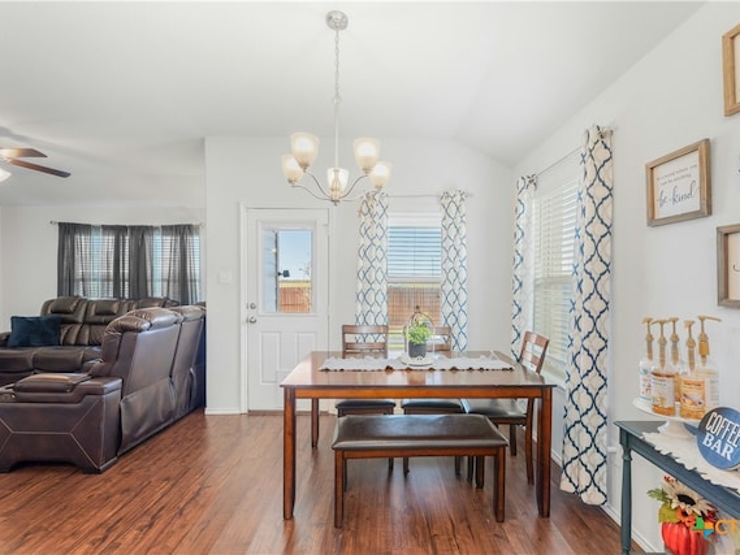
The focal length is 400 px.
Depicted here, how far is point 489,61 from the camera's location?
2.53 meters

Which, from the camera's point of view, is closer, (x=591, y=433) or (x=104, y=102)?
(x=591, y=433)

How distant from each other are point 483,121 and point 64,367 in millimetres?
5228

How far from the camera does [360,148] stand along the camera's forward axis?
2278mm

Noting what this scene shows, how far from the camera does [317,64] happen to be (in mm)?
2756

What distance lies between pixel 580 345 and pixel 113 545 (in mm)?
2692

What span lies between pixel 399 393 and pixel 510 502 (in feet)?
3.36

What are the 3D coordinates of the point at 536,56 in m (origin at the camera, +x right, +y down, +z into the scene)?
(0.98, -1.30, 2.30)

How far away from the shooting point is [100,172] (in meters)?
5.28

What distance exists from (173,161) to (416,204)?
301 cm

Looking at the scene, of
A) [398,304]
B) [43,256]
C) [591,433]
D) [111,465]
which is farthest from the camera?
[43,256]

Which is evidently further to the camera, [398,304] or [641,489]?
[398,304]

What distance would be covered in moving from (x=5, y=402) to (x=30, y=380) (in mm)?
197

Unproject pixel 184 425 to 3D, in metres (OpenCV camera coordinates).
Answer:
(-1.71, 1.37, 3.75)

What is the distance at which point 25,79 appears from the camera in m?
3.09

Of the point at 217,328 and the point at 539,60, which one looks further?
the point at 217,328

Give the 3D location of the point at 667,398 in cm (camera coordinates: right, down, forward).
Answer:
(113, 46, 146)

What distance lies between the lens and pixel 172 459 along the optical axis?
3038mm

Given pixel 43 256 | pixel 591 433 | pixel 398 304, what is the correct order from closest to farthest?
pixel 591 433 < pixel 398 304 < pixel 43 256

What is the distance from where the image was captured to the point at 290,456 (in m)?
2.25

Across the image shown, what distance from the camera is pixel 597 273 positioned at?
2.20 m

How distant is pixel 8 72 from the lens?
3.00 metres

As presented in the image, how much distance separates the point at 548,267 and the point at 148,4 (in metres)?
3.25
